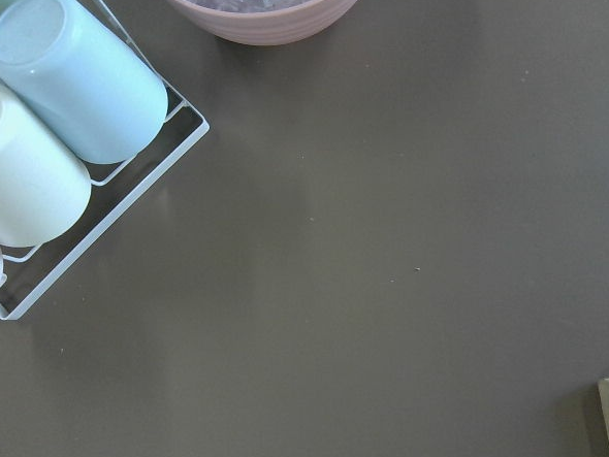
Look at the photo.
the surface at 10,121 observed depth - 25.2 centimetres
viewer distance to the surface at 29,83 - 25.0 centimetres
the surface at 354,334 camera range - 36.5 centimetres
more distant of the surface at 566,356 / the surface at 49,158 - the surface at 566,356
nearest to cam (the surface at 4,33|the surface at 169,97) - the surface at 4,33
